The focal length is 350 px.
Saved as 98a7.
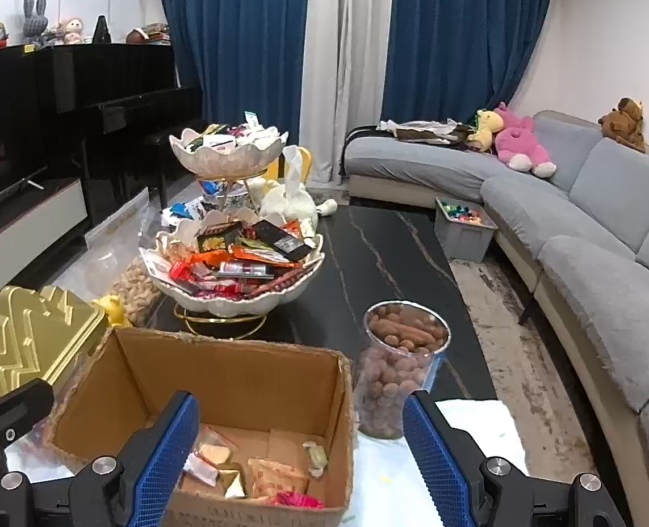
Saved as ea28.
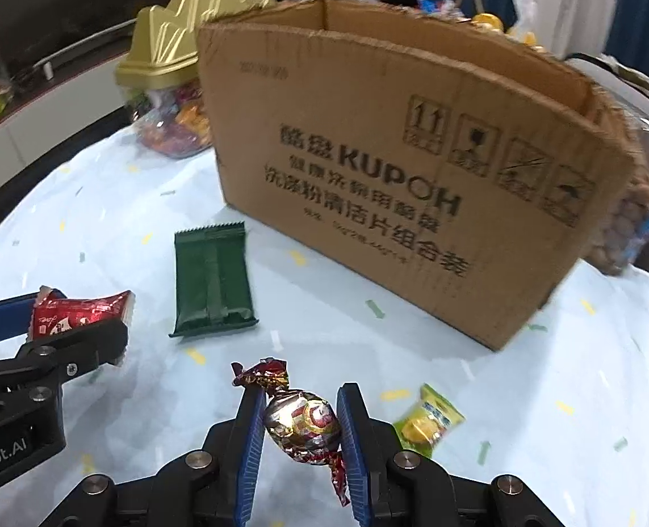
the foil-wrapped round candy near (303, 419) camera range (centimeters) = 10
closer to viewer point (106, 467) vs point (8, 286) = point (106, 467)
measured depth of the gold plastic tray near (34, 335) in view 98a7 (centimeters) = 28
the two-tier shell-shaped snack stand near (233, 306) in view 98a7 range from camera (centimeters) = 44
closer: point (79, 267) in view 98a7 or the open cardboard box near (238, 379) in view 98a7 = open cardboard box near (238, 379) in view 98a7
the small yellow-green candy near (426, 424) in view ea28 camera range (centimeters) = 16
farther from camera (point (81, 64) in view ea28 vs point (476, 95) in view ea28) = point (81, 64) in view ea28
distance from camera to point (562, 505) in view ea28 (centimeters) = 13
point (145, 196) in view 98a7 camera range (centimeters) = 60
